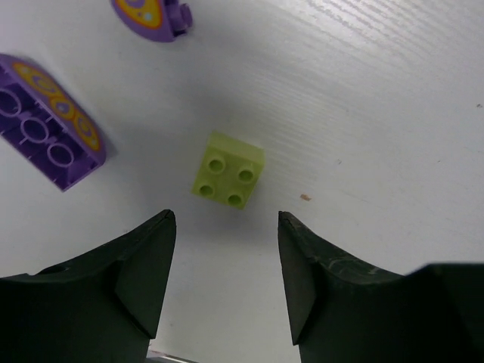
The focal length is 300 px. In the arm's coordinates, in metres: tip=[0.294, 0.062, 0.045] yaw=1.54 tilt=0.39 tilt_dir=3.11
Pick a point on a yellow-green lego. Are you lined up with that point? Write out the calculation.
Yellow-green lego: at (232, 162)
Going straight down, the gripper lands at: (226, 201)
Offset right in the picture ~ 0.003 m
Offset up in the picture ~ 0.022 m
Picture right, in the arm's axes = (cos(yaw), sin(yaw)) = (cos(1.54), sin(1.54)) = (0.031, 1.000)
Picture up, in the arm's axes = (-sin(yaw), cos(yaw)) = (-1.000, 0.031)
Move = offset right * picture right + offset up * picture up = 0.003 * (0.031, 1.000) + 0.022 * (-1.000, 0.031) = (-0.022, 0.004) m
New position = tip + move = (0.294, 0.062) + (-0.022, 0.004) = (0.272, 0.066) m
Length of the move = sqrt((-0.022)**2 + 0.004**2) = 0.022 m
Lined up (within 0.02 m)? 0.022 >= 0.02, so no
